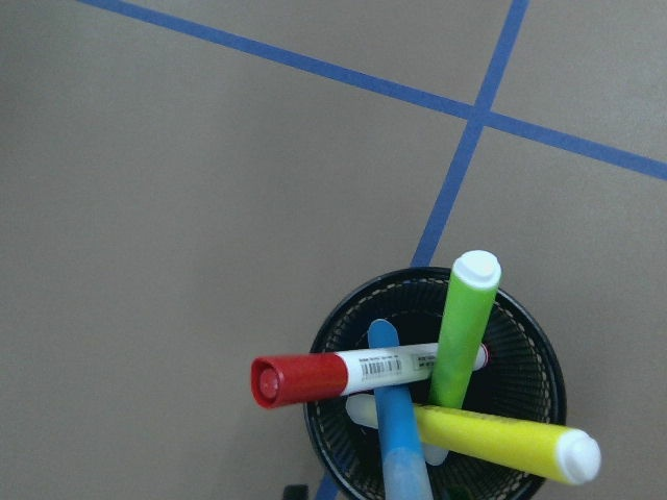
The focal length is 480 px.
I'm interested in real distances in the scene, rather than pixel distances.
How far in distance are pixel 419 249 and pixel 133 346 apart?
0.581 ft

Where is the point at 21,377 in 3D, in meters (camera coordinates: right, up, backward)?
(-0.188, -0.078, -0.289)

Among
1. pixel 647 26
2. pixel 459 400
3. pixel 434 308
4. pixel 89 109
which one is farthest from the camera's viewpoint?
pixel 89 109

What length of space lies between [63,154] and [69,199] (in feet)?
0.110

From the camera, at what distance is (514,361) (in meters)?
0.199

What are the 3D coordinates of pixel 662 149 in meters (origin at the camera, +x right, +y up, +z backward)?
(0.186, 0.056, -0.271)

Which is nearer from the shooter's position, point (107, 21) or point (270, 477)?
point (270, 477)

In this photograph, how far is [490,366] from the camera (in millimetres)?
231

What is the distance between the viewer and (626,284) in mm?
257

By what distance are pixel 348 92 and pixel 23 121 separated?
0.227m

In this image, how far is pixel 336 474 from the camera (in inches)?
6.52

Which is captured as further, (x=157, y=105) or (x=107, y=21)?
(x=107, y=21)

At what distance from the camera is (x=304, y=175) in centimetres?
29.6

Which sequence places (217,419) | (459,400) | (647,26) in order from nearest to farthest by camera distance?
(459,400)
(217,419)
(647,26)

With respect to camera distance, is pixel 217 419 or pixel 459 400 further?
pixel 217 419

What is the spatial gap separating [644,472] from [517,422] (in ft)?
0.431

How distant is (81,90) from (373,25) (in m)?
0.205

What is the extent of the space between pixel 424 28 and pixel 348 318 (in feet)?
0.703

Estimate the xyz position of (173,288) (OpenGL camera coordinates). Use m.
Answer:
(-0.097, -0.024, -0.290)

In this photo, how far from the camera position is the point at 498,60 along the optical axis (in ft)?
0.974

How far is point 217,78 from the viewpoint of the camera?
32.1 centimetres

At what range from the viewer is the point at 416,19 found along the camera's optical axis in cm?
31.2

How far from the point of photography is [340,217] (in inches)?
11.29
